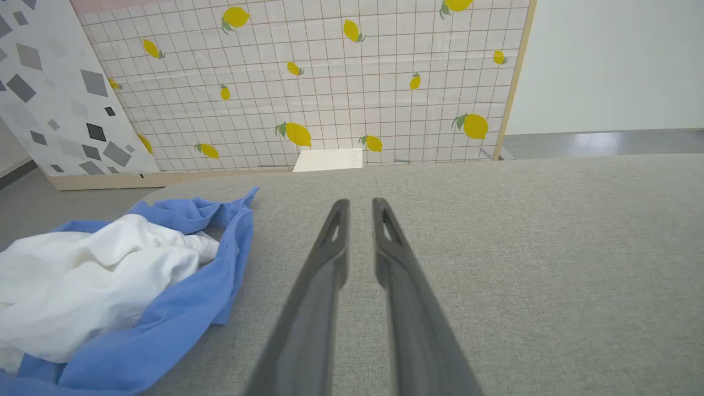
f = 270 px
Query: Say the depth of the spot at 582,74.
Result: 93.2 cm.
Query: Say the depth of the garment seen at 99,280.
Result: 19.6 cm.
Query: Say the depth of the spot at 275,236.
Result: 30.5 cm.
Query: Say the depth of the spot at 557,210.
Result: 30.4 cm.
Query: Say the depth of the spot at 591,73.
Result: 92.9 cm.
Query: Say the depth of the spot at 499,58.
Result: 75.0 cm.
